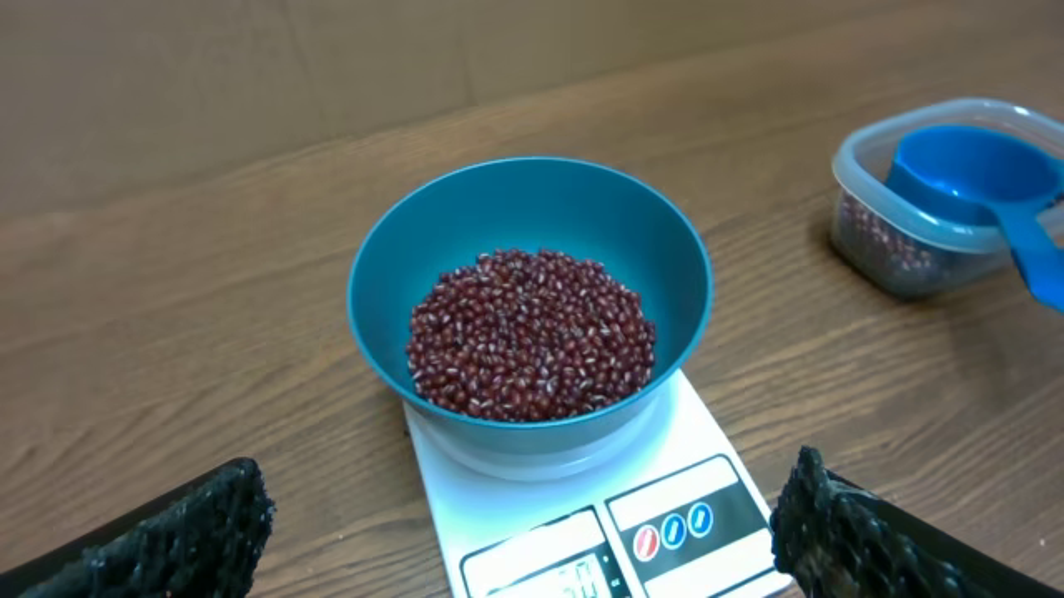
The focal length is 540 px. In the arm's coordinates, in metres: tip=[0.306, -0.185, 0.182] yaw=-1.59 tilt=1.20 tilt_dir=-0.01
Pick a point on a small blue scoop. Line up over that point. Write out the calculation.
Small blue scoop: at (973, 175)
Where the gripper would land: below the picture
Offset right in the picture ≈ 0.300 m
Offset up in the picture ≈ 0.274 m
Picture right, in the arm's axes = (cos(yaw), sin(yaw)) = (cos(-1.59), sin(-1.59)) = (-0.019, -1.000)
Picture up, in the arm's axes = (-sin(yaw), cos(yaw)) = (1.000, -0.019)
Move = offset right · picture right + offset up · picture up = 0.300 · (-0.019, -1.000) + 0.274 · (1.000, -0.019) = (0.268, -0.305) m
New position = tip + move = (0.306, -0.185) + (0.268, -0.305) = (0.574, -0.490) m
Length of the move = √(0.268² + (-0.305)²) = 0.406 m
Lined up before the move (within 0.02 m)? 0.406 ≥ 0.02, so no
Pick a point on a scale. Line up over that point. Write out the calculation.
Scale: at (625, 517)
Where the gripper would land: below the picture
Offset right in the picture ≈ 0.042 m
Offset up in the picture ≈ 0.059 m
Picture right, in the arm's axes = (cos(yaw), sin(yaw)) = (cos(-1.59), sin(-1.59)) = (-0.019, -1.000)
Picture up, in the arm's axes = (-sin(yaw), cos(yaw)) = (1.000, -0.019)
Move = offset right · picture right + offset up · picture up = 0.042 · (-0.019, -1.000) + 0.059 · (1.000, -0.019) = (0.058, -0.043) m
New position = tip + move = (0.306, -0.185) + (0.058, -0.043) = (0.364, -0.228) m
Length of the move = √(0.058² + (-0.043)²) = 0.072 m
Lined up before the move (within 0.02 m)? 0.072 ≥ 0.02, so no
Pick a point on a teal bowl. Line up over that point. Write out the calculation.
Teal bowl: at (559, 205)
Where the gripper would land: below the picture
Offset right in the picture ≈ 0.014 m
Offset up in the picture ≈ 0.216 m
Picture right, in the arm's axes = (cos(yaw), sin(yaw)) = (cos(-1.59), sin(-1.59)) = (-0.019, -1.000)
Picture up, in the arm's axes = (-sin(yaw), cos(yaw)) = (1.000, -0.019)
Move = offset right · picture right + offset up · picture up = 0.014 · (-0.019, -1.000) + 0.216 · (1.000, -0.019) = (0.216, -0.018) m
New position = tip + move = (0.306, -0.185) + (0.216, -0.018) = (0.522, -0.203) m
Length of the move = √(0.216² + (-0.018)²) = 0.217 m
Lined up before the move (within 0.02 m)? 0.217 ≥ 0.02, so no
